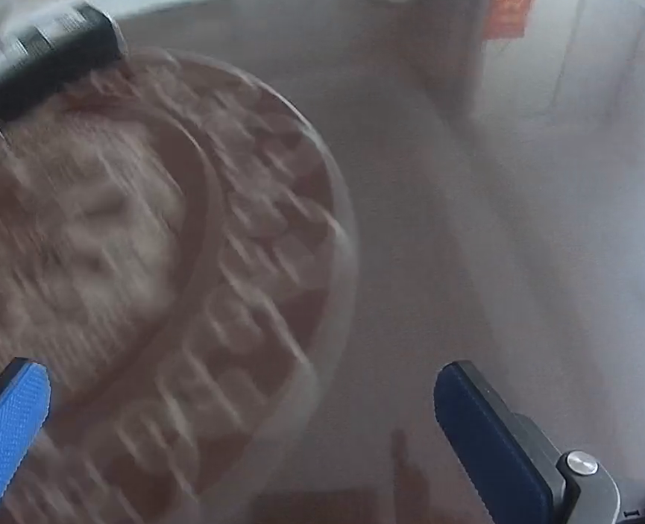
Measured from the camera, the closer of the surface at <506, 73> and the surface at <495, 473> is the surface at <495, 473>.
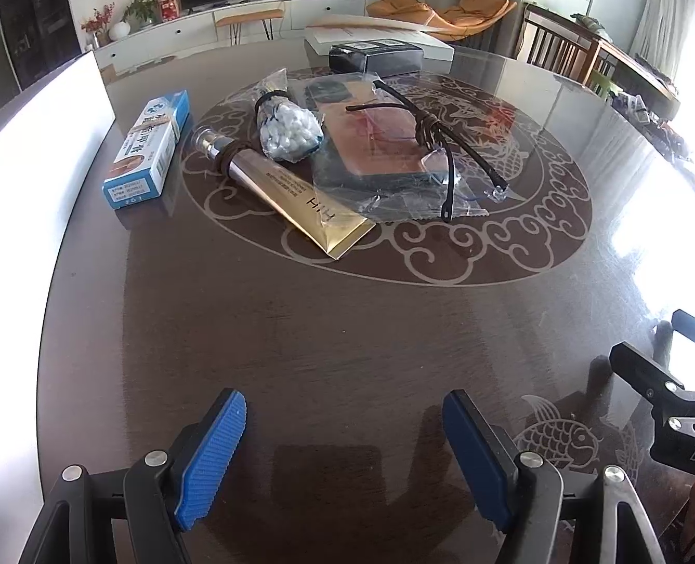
Measured from the camera, the closer of the black rectangular box at <376, 57> and the blue-and-white carton at <148, 150> is the blue-and-white carton.
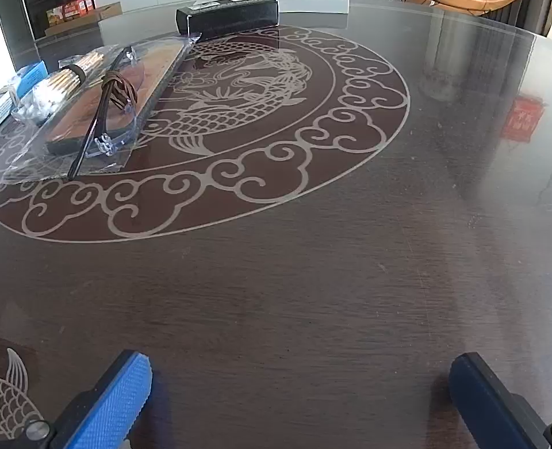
Measured from the camera, the closer of the surface at <397, 49> and the surface at <151, 314> is the surface at <151, 314>.
